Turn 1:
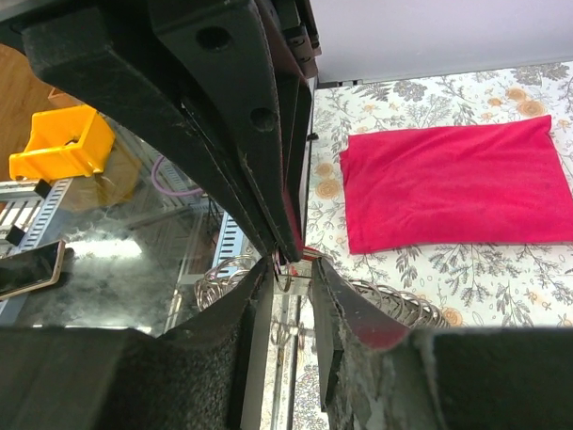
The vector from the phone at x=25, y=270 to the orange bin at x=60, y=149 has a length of 8.4 in.
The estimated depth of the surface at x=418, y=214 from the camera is 19.3 in.
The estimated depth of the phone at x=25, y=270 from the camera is 23.5 in.
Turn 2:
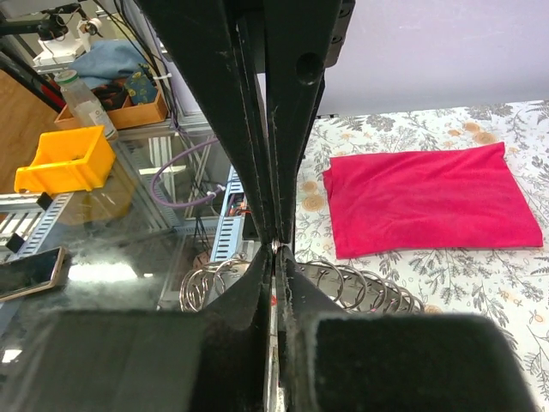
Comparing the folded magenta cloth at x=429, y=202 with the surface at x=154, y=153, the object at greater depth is the surface at x=154, y=153.
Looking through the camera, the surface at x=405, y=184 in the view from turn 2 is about 22.1 in away.
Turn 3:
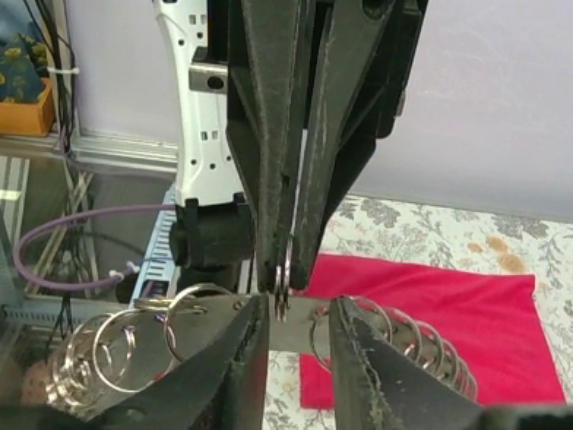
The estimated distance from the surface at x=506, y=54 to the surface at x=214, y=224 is 19.6 in.
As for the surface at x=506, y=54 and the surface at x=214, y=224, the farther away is the surface at x=506, y=54.
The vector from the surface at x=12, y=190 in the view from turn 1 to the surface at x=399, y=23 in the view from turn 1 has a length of 31.3 in.
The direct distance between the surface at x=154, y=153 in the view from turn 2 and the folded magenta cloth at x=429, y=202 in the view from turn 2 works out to 22.6 in.
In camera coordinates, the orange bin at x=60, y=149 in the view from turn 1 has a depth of 25.7 in.
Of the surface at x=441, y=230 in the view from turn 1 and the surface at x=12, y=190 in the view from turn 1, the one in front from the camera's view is the surface at x=441, y=230 in the view from turn 1.
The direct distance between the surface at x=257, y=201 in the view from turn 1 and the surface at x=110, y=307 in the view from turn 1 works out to 18.9 in.
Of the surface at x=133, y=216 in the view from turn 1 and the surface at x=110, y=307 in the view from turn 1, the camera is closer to the surface at x=110, y=307 in the view from turn 1.
